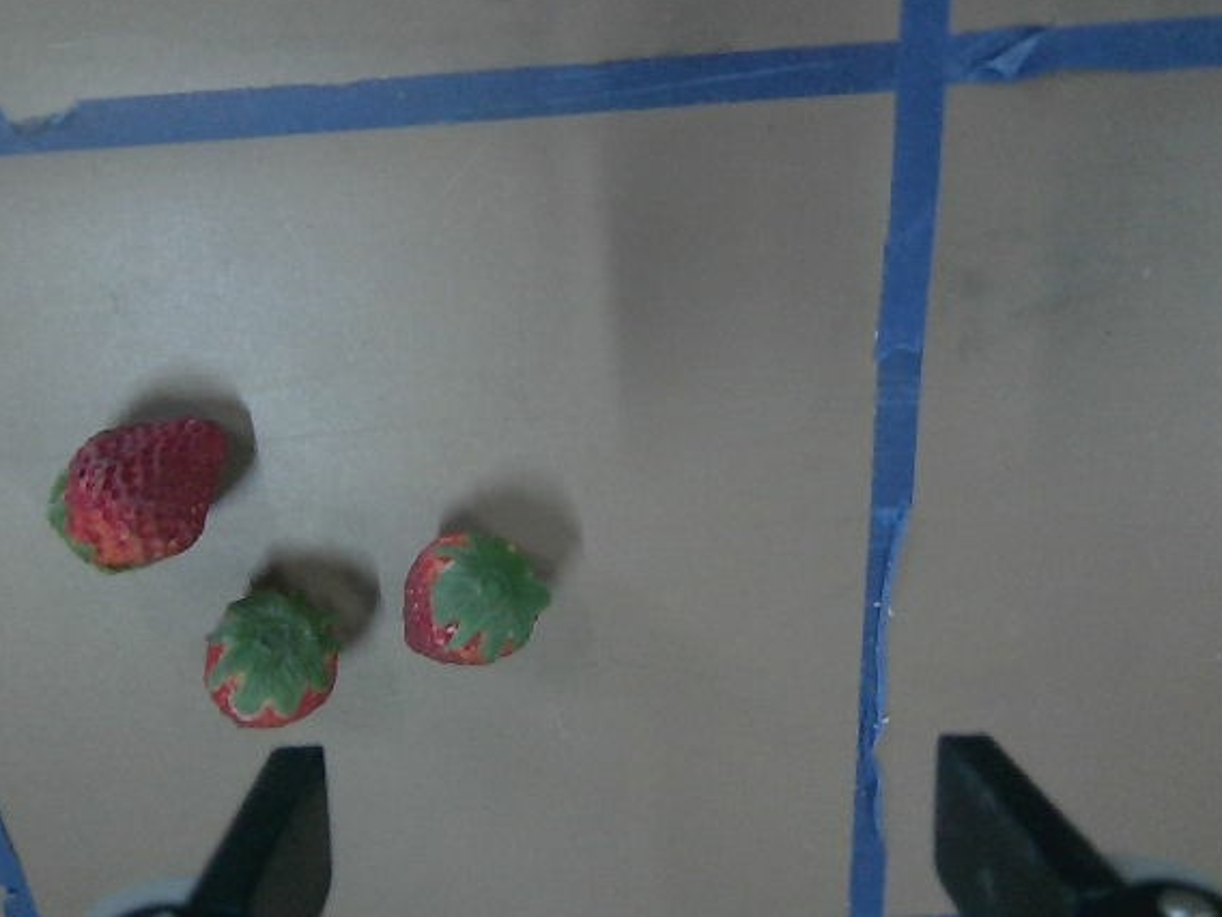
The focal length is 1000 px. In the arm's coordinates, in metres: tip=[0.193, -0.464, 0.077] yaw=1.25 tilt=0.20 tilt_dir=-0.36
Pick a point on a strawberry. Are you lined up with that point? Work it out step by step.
Strawberry: pixel (476, 599)
Spot straight below the gripper: (606, 538)
Offset right in the image ≈ -0.028 m
Offset up in the image ≈ -0.001 m
Image right, in the arm's axes = (cos(yaw), sin(yaw)) = (cos(1.25), sin(1.25)) = (0.315, 0.949)
Image up, in the arm's axes = (-sin(yaw), cos(yaw)) = (-0.949, 0.315)
Move = offset right × image right + offset up × image up = -0.028 × (0.315, 0.949) + (-0.001) × (-0.949, 0.315) = (-0.008, -0.027) m
Target = tip + move = (0.193, -0.464) + (-0.008, -0.027) = (0.185, -0.491) m
Length of the move = √((-0.008)² + (-0.027)²) = 0.028 m
Lined up (within 0.02 m)? 0.028 ≥ 0.02, so no
